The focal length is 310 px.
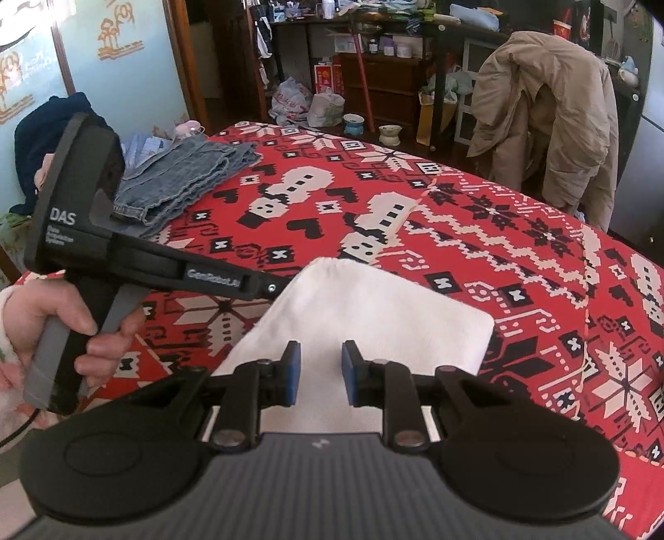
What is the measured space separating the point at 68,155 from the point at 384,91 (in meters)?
1.693

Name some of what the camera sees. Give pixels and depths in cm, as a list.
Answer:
- folded white cloth (373, 307): 19.0 cm
- beige coat (547, 104): 62.8 cm
- red patterned bed cover (539, 270): 26.0 cm

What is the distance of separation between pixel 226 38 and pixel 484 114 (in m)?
2.042

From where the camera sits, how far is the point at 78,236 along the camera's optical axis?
116mm

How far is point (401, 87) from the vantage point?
1.389 metres

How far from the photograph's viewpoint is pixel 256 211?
1.152 feet

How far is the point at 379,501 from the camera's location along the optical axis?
0.040 m

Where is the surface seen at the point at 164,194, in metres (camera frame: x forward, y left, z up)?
(0.340, 0.192, 0.098)

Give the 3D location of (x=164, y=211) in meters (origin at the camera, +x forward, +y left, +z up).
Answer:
(0.329, 0.184, 0.074)

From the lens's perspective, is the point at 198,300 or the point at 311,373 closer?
the point at 311,373

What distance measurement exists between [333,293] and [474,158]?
3.610ft

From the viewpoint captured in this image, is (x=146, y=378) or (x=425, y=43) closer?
(x=146, y=378)

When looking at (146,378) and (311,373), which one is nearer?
(311,373)

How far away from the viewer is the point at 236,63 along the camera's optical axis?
184.8 centimetres

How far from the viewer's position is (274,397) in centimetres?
8.7

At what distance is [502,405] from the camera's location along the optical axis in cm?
6.4

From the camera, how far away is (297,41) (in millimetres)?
1822

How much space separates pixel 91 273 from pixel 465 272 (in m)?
0.295
